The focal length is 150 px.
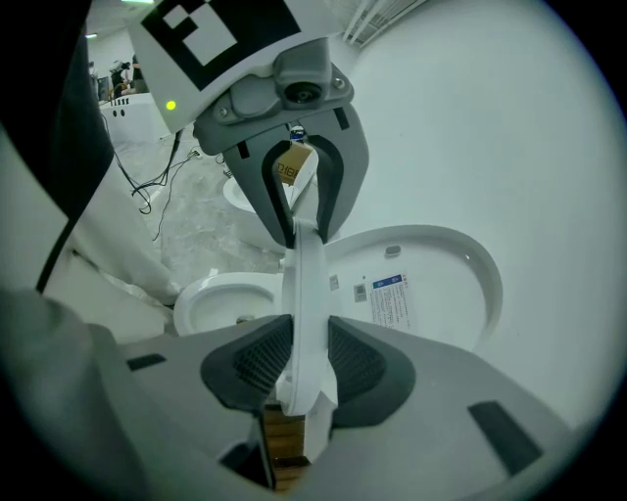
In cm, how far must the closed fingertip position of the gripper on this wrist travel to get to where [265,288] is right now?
52.4

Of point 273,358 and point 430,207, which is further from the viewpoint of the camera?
point 430,207

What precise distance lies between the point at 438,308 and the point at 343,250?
29.8 centimetres

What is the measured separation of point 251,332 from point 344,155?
125mm

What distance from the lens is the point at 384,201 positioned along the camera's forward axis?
0.567m

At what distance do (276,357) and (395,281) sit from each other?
330mm

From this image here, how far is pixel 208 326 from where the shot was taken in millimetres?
497

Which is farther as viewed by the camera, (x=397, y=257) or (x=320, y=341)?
(x=397, y=257)

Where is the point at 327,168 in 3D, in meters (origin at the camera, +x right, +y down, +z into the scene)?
(0.013, -0.061, 0.111)

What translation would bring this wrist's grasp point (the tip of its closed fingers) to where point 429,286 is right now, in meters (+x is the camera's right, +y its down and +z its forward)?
(0.253, 0.035, 0.149)

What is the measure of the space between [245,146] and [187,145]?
239.4 centimetres

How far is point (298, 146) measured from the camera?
3.165 feet

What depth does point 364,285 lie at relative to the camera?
39.1cm

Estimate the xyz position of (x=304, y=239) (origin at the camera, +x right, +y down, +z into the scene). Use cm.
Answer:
(-0.7, -0.5, 13.0)

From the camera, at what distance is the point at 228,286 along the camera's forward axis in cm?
54.6

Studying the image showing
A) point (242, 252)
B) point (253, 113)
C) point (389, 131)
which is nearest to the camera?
point (253, 113)

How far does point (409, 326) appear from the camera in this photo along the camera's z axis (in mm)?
258

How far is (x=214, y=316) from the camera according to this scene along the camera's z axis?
1.759ft

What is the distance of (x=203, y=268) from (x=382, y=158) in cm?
124.9

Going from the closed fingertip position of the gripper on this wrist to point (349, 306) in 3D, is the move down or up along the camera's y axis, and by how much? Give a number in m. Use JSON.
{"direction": "down", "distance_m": 0.130}

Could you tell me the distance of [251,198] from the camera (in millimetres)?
101

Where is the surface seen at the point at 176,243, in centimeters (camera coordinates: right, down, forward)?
(-97.2, -0.9, 84.7)

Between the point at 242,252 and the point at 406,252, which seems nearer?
the point at 406,252

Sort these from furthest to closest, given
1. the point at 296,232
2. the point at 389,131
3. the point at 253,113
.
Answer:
the point at 389,131 → the point at 296,232 → the point at 253,113

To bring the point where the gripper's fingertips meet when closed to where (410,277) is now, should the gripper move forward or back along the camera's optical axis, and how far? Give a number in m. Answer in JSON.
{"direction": "forward", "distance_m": 0.189}

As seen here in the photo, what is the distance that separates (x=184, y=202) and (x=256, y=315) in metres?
1.159

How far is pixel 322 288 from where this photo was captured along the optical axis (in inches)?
4.46
